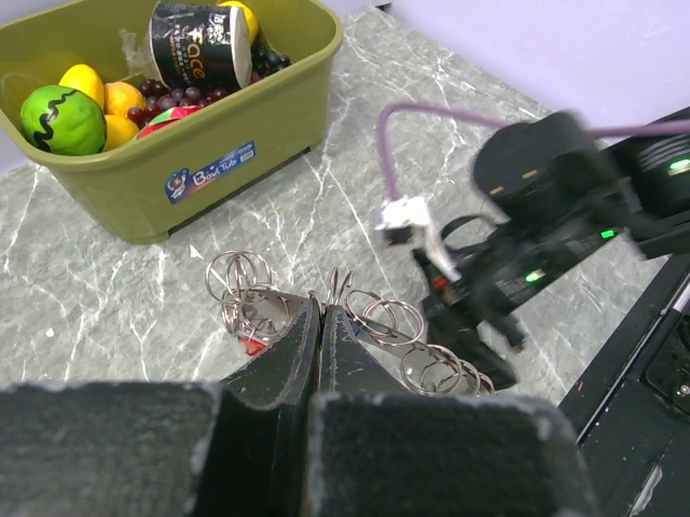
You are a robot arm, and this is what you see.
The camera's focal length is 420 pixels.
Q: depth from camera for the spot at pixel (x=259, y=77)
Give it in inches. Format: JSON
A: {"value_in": 24.4}
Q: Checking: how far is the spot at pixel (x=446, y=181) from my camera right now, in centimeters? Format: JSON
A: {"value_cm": 60.8}
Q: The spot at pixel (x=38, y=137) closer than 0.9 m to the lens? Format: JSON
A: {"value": true}
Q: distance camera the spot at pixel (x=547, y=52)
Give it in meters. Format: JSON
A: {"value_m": 0.707}
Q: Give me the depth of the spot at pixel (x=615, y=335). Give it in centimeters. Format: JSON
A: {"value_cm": 49.1}
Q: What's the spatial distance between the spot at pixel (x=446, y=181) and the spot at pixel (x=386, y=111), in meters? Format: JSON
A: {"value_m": 0.165}
